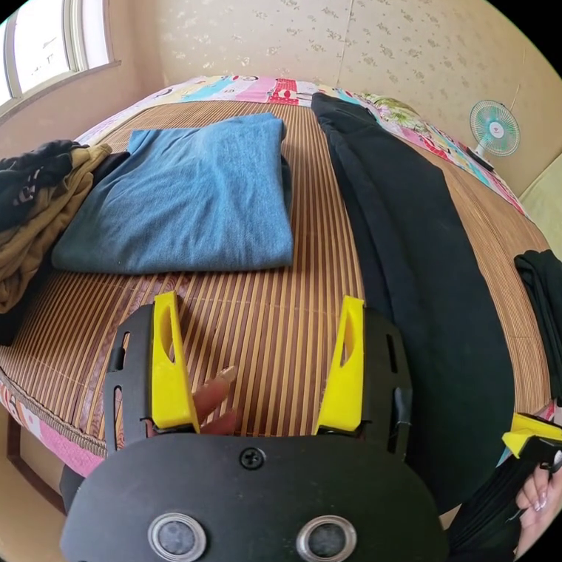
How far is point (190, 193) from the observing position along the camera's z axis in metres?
0.223

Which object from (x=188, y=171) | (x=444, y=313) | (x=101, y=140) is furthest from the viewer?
(x=101, y=140)

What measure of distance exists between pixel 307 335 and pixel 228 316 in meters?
0.070

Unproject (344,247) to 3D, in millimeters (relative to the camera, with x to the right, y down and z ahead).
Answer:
(75, -40, 237)

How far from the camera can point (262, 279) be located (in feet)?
0.656

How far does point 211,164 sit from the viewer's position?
24.4 centimetres

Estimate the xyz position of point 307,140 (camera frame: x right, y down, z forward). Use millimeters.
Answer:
(65, -310, 405)

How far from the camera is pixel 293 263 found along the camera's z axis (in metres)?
0.214

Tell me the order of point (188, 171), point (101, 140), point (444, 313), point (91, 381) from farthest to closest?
1. point (101, 140)
2. point (188, 171)
3. point (444, 313)
4. point (91, 381)

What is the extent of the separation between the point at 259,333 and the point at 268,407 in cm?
6.0

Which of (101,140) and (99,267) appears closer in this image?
(99,267)

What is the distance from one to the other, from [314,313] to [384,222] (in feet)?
0.416

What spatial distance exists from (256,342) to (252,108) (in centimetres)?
69.8

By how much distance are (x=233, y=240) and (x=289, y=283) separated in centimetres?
6.6

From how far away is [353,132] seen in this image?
355 millimetres

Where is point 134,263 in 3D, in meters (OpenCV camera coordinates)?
(-0.155, -0.021, 0.187)

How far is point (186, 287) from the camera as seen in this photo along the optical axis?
0.192 meters

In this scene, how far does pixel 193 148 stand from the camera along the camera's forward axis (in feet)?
0.949

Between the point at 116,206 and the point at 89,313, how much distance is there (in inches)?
5.57

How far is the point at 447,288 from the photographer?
0.185m

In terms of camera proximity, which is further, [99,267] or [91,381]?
[99,267]

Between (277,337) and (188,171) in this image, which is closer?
(277,337)

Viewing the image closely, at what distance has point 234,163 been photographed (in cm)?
22.2
